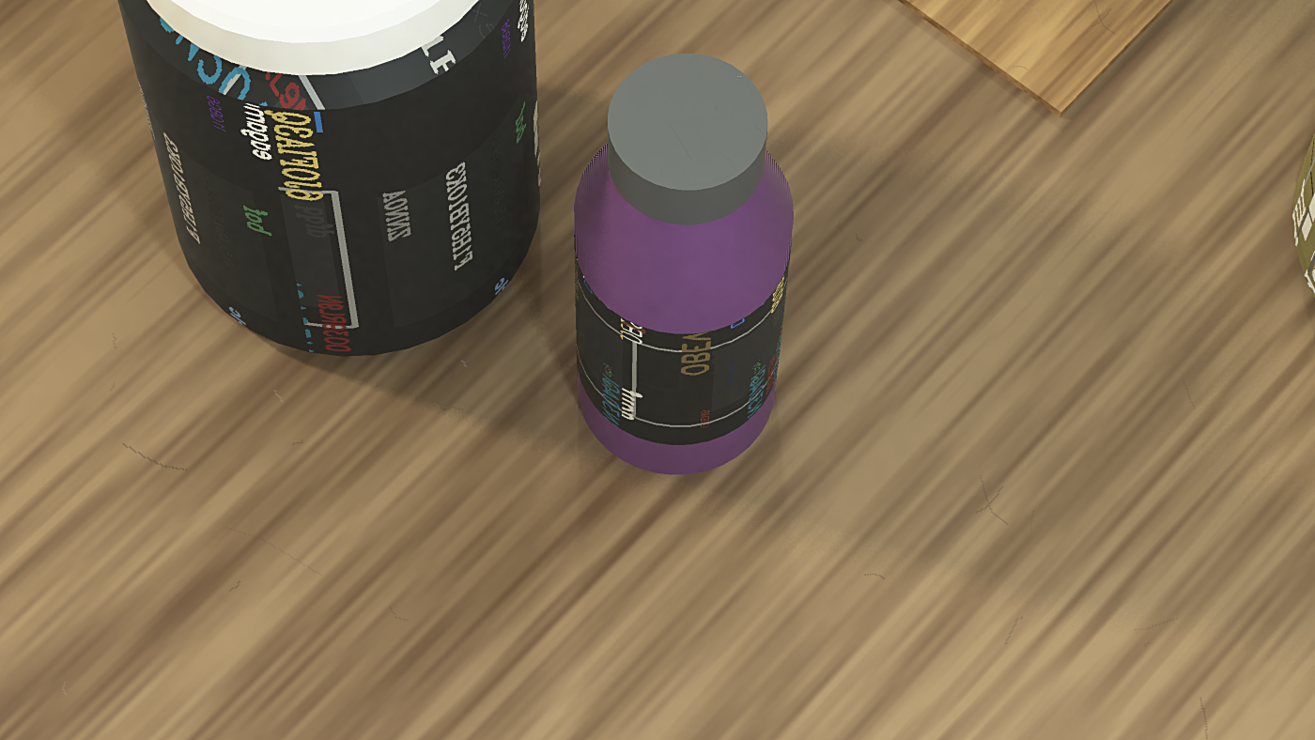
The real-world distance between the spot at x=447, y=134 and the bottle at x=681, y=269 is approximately 5 cm.
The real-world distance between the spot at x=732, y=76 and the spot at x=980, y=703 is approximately 15 cm.
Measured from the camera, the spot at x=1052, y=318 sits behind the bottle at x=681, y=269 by 9 cm.
